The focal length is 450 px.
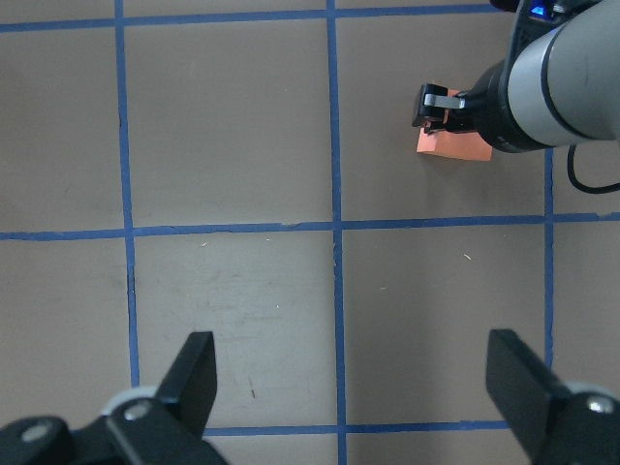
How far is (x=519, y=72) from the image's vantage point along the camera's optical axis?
28.8 cm

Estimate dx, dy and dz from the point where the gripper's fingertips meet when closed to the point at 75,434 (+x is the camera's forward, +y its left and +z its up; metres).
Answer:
(-0.059, 0.065, -0.006)

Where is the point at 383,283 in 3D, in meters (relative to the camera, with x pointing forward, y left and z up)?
(0.522, -0.075, -0.060)

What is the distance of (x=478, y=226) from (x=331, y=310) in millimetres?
193

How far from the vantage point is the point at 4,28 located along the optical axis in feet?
1.681

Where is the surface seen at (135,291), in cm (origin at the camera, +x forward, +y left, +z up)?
(52.7, 21.3, -7.0)

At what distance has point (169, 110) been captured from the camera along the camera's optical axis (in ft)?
1.690

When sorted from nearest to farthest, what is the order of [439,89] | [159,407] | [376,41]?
1. [159,407]
2. [439,89]
3. [376,41]

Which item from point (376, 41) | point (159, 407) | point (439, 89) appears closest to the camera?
point (159, 407)

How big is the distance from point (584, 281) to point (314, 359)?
32.4 centimetres

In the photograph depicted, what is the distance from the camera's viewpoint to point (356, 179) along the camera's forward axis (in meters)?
0.516

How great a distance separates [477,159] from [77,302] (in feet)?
1.562

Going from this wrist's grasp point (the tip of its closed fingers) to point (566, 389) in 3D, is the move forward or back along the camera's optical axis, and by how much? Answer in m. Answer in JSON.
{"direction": "back", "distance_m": 0.050}

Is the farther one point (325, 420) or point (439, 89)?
point (325, 420)

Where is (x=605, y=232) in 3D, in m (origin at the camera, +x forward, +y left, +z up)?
(0.516, -0.329, -0.002)

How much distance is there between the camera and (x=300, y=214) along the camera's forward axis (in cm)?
51.9

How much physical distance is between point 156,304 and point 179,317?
31 mm

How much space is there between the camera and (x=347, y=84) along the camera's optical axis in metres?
0.511

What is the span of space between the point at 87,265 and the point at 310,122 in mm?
307

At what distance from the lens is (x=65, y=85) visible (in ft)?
1.689

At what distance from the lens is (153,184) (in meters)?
0.520

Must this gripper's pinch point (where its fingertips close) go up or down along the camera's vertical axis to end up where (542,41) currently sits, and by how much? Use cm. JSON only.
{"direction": "up", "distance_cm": 15.3}

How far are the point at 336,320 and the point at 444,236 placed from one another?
0.513 ft

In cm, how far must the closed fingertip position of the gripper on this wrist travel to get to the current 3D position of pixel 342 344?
38.0

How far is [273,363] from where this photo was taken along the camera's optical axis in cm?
52.9

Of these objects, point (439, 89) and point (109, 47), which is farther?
point (109, 47)

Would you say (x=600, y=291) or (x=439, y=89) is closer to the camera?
(x=439, y=89)
